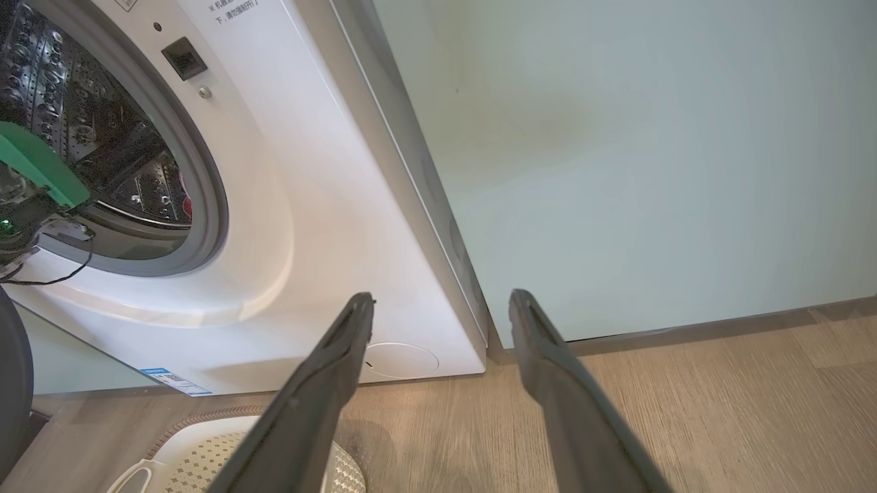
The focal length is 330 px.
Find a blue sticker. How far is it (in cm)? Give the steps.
Location: (168, 380)
Endpoints: (148, 368), (205, 396)
Size in the image = √((205 - 148)² + (396 - 368)²) = 64 px
Real size ≈ 11.7 cm
Depth = focal length × real size / size in the image = 330 × 11.7 / 64 = 60.3 cm
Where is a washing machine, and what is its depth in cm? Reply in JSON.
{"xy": [329, 206], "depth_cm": 27.7}
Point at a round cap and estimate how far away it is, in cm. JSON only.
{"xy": [401, 359], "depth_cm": 46.4}
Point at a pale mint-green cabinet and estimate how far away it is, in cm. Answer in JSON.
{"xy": [651, 150], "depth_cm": 23.3}
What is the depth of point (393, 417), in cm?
51.4
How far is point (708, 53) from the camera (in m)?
0.188
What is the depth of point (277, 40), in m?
0.191
